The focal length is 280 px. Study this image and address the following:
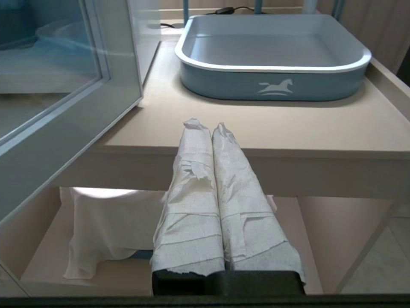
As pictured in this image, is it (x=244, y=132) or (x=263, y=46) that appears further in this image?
(x=263, y=46)

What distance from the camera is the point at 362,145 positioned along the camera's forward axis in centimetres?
40.0

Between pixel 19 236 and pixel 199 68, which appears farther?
pixel 19 236

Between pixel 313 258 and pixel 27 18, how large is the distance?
3.024 ft

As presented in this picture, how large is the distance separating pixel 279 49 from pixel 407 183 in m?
0.397

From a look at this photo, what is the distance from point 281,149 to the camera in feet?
1.287

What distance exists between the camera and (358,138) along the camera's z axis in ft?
1.346

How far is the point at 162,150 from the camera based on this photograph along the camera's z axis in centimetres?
39.8

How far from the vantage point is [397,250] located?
132.3 cm

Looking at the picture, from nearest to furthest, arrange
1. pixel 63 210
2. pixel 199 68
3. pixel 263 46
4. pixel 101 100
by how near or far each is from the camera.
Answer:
pixel 101 100 < pixel 199 68 < pixel 263 46 < pixel 63 210

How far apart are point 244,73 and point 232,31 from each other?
1.102 feet

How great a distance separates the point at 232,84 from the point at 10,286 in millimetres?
841

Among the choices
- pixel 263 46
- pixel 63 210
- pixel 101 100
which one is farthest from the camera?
pixel 63 210

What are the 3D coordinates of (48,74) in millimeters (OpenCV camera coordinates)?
(-274, -139, 464)

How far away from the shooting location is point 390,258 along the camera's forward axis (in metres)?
1.293

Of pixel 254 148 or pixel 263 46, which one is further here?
pixel 263 46

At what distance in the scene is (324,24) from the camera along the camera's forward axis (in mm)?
706

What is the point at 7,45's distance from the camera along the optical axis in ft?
1.753

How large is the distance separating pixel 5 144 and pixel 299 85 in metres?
0.427

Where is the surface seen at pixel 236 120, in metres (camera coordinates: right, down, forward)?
(0.049, -0.052, 0.443)

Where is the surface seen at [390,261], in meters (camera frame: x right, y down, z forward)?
(0.828, 0.482, 1.281)

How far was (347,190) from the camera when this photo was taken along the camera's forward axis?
1.492 feet

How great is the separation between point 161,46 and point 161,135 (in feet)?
1.182
